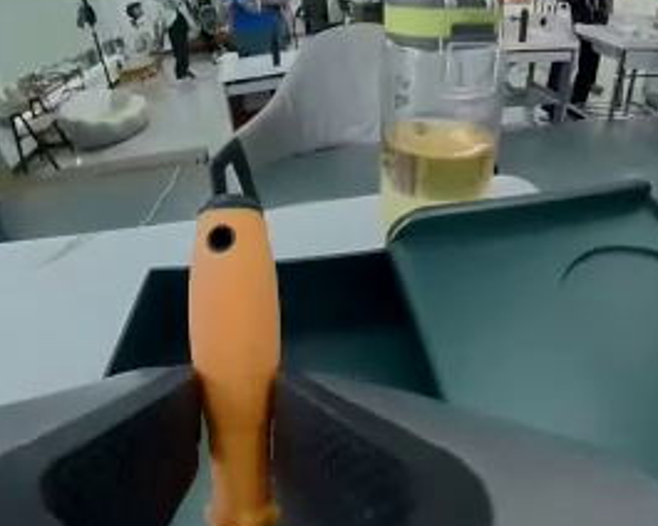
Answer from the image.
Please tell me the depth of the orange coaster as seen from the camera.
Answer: I can't tell, because I don't see any orange coaster.
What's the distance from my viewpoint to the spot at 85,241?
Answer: about 0.265 m
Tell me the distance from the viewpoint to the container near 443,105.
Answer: about 0.170 m
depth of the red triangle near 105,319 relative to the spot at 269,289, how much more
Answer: I don't see a red triangle.
